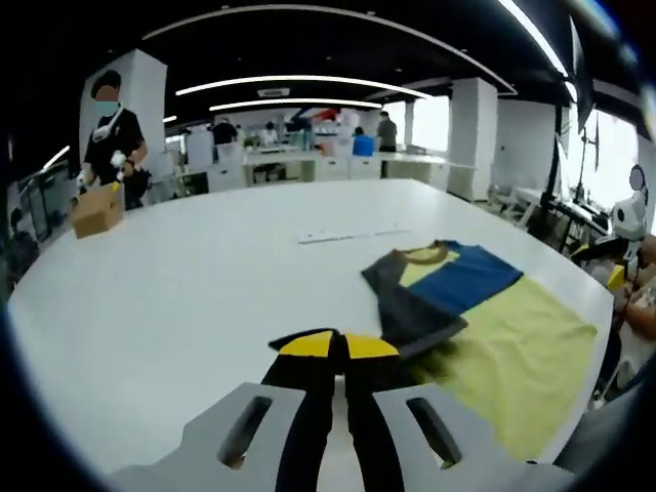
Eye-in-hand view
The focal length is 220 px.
What is the direct line distance between the thin pale strip at (x=350, y=236) and the grey sleeve at (x=415, y=317)? -> 0.280 m.
Compared to the grey sleeve at (x=415, y=317), how much farther from the lens is the thin pale strip at (x=350, y=236)? -> 0.245 m.
The point at (x=196, y=340) is how far from the point at (x=462, y=391)? -> 0.328 m.
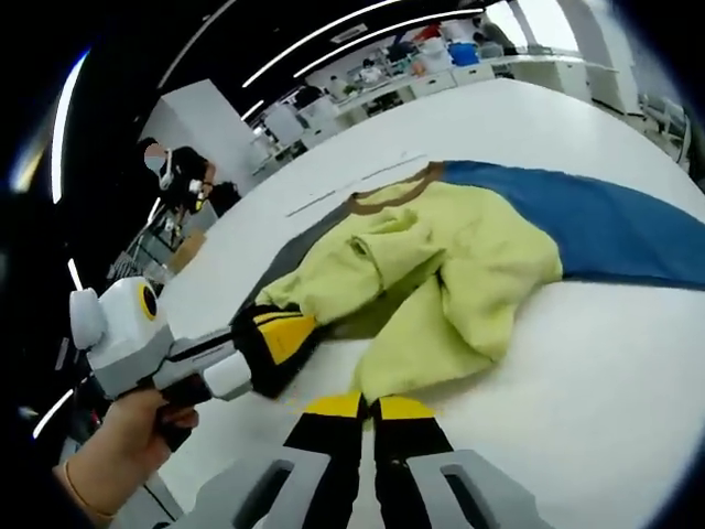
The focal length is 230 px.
What is the direct line distance between the point at (x=541, y=278) and the point at (x=196, y=237)? -> 1.333 m.
The point at (x=343, y=357) is how far from the point at (x=517, y=223)? -> 0.167 m.
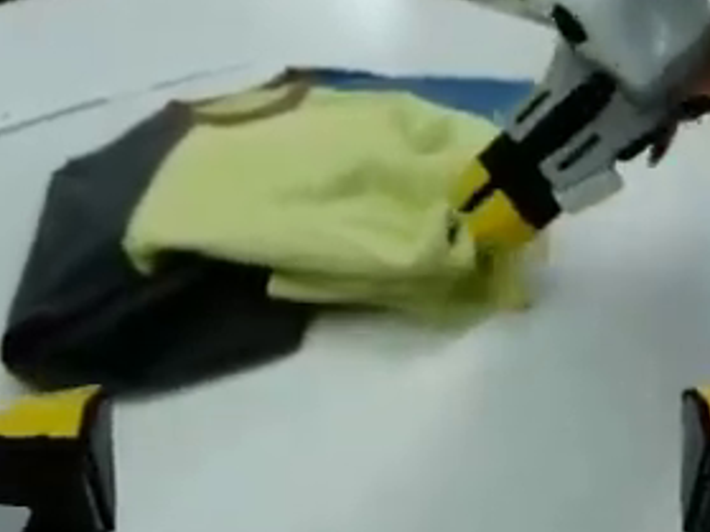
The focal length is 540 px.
What is the direct line distance between the desk at (x=395, y=512) and the point at (x=352, y=469)? -> 0.026 m.
The garment at (x=271, y=220) is how far from the point at (x=612, y=296)? -> 0.206 m.
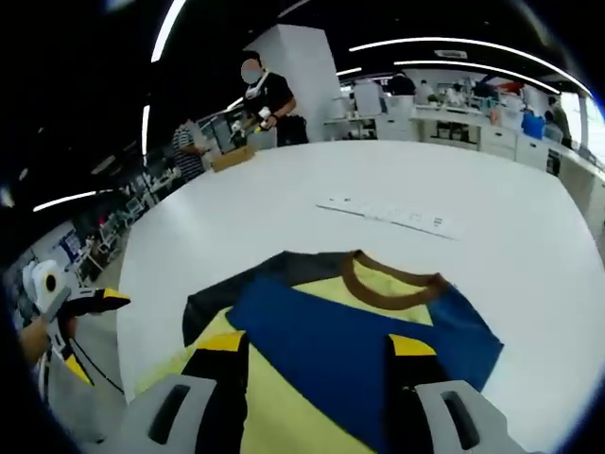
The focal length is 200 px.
What is the direct line distance between the pale marked strip at (x=388, y=216) and the point at (x=341, y=354)? -> 0.264 m.
The blue sleeve at (x=467, y=339) is how far from the cardboard box at (x=233, y=155)? -> 1.411 m.
